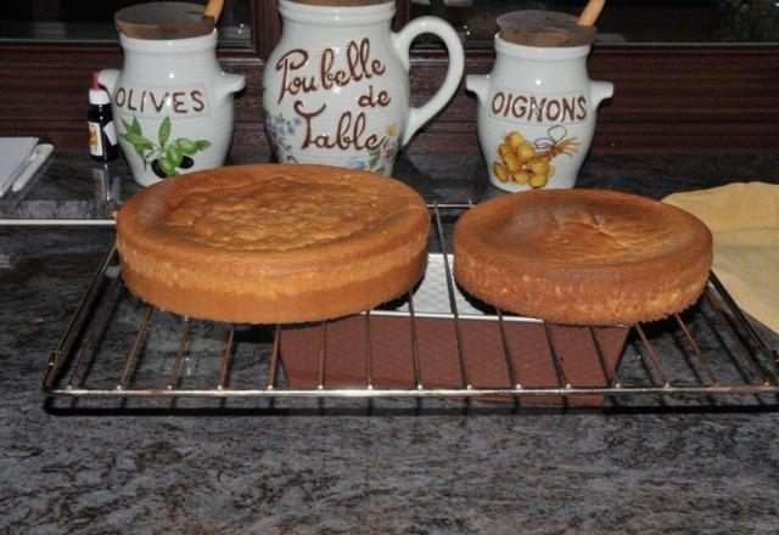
nearer to lens (the jar lid at (x=544, y=29) / the large sponge cake at (x=273, y=242)): The large sponge cake.
point-to-point distance the ceramic jar at (x=172, y=106)–the jar lid at (x=544, y=29): 32.8 cm.
viewer distance to the surface at (x=76, y=438): 105.3 cm.
the ceramic jar at (x=172, y=106) distance from lens: 131.9 cm.
real distance the dark glass bottle at (x=101, y=124) to the large sponge cake at (x=273, y=242): 38.9 cm.
camera range to the pitcher handle at (x=452, y=69): 136.2 cm.
